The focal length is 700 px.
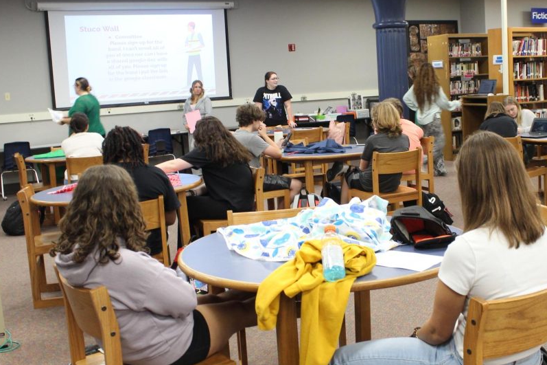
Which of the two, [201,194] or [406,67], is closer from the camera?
[201,194]

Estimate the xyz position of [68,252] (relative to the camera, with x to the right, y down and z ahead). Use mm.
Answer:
(-660, 225, 2321)

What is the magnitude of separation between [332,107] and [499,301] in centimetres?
1030

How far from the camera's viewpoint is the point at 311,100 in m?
12.1

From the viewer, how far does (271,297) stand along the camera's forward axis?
86.4 inches

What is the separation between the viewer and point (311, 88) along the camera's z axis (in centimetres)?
1213

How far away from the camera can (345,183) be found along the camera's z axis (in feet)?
19.5

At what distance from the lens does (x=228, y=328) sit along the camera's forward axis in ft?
8.26

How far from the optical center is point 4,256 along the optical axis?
6208mm

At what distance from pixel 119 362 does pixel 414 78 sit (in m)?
7.69

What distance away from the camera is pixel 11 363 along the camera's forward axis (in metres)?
3.75

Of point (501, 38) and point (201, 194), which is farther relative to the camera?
point (501, 38)

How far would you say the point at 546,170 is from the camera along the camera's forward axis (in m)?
6.64

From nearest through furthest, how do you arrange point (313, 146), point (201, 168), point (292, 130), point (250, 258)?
point (250, 258), point (201, 168), point (313, 146), point (292, 130)

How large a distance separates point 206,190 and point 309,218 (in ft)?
7.33

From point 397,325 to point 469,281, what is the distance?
1.98m

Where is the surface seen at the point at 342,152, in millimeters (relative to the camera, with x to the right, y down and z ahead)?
(606, -264, 6085)

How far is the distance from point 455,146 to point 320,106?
247cm

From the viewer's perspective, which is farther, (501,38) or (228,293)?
(501,38)

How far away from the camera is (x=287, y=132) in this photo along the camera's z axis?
791 cm

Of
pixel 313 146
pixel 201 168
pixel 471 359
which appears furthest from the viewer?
pixel 313 146

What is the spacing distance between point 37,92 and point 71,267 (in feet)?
28.7

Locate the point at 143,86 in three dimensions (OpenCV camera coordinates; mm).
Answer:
(-2013, -1481, 10999)
